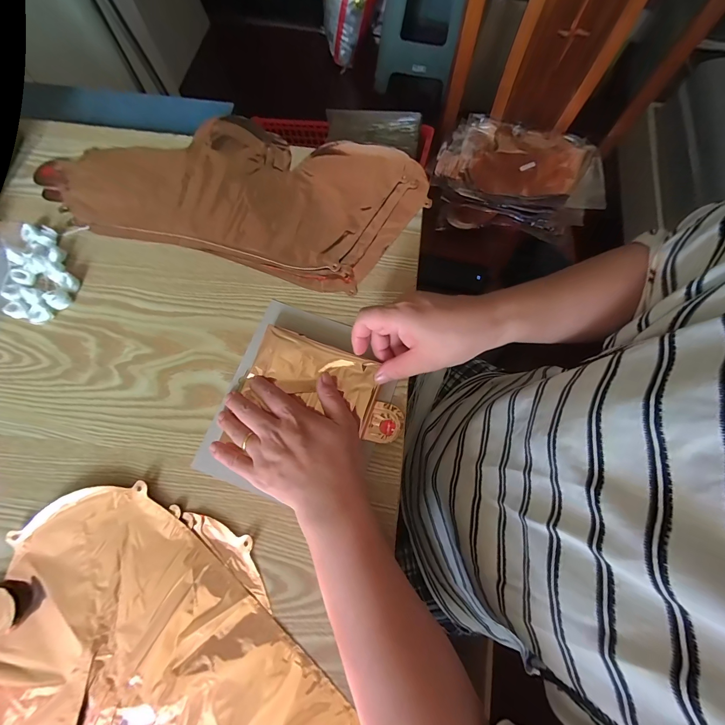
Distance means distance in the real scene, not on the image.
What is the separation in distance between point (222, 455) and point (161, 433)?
0.088m

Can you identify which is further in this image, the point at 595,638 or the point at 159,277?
the point at 159,277

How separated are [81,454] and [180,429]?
0.100 metres

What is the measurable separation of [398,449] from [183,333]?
0.266 metres

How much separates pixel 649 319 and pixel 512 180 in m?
0.575

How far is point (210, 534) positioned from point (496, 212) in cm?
76.0

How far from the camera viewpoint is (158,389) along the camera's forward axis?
33.5 cm

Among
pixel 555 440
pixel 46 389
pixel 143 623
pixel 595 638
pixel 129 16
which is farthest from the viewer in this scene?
pixel 129 16

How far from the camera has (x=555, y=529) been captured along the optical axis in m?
0.214

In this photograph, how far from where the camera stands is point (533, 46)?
0.663 m

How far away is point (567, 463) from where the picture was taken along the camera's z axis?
0.220 meters

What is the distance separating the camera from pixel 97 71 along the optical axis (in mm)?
869

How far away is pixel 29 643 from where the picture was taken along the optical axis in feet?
0.908

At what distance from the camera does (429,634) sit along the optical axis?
22.5cm

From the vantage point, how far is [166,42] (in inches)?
63.44

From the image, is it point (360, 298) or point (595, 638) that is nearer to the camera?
point (595, 638)

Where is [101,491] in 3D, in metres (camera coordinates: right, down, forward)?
(-0.245, 0.122, 0.297)

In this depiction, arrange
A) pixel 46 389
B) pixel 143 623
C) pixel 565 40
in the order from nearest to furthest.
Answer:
pixel 143 623 → pixel 46 389 → pixel 565 40

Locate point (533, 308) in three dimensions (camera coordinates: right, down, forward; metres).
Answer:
(0.147, -0.046, 0.270)

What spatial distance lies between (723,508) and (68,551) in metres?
0.477

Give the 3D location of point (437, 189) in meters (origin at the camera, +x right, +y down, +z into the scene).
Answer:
(0.164, -0.376, 0.686)

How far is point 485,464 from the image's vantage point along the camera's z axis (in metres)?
0.311
